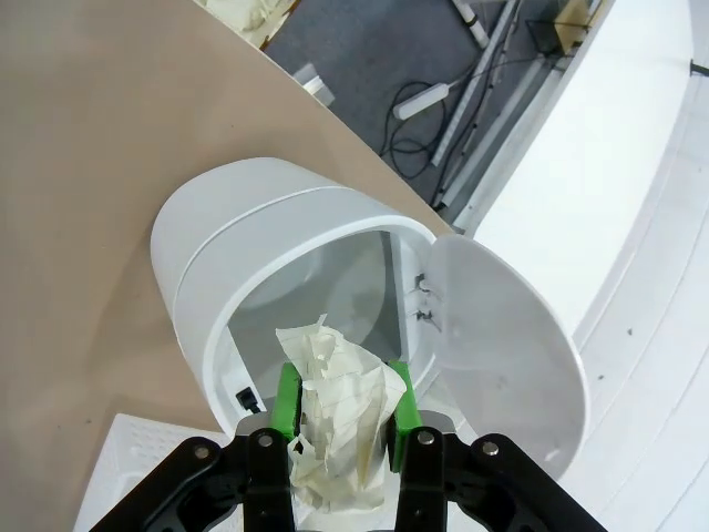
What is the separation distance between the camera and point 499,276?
0.452 feet

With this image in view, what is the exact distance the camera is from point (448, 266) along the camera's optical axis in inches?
6.88

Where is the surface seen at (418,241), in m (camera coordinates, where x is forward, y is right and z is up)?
(0.183, 0.029, 0.016)

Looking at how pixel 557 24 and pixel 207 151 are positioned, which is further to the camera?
pixel 557 24

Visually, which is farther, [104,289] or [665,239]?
[665,239]

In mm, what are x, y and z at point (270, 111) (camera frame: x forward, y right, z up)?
(249, -56, 109)

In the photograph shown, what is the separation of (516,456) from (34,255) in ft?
0.88

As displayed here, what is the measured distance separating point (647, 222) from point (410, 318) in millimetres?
1390

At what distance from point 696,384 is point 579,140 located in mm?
978

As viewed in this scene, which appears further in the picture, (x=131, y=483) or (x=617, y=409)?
(x=617, y=409)

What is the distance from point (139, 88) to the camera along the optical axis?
0.19 m

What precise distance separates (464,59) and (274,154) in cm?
151.7

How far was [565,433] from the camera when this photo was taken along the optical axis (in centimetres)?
12.2

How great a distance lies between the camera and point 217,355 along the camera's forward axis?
0.15m

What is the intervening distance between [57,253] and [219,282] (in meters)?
0.15

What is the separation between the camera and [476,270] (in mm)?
152

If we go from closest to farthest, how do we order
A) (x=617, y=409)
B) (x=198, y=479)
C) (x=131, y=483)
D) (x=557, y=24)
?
(x=198, y=479), (x=131, y=483), (x=617, y=409), (x=557, y=24)

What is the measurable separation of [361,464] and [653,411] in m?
1.31

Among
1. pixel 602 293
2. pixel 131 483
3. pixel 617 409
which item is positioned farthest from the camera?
pixel 602 293

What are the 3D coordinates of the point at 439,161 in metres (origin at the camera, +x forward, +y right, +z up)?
(1.612, 0.351, 0.478)

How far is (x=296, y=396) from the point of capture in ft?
0.39

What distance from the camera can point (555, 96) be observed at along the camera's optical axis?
44.5 centimetres

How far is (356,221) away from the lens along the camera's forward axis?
157mm
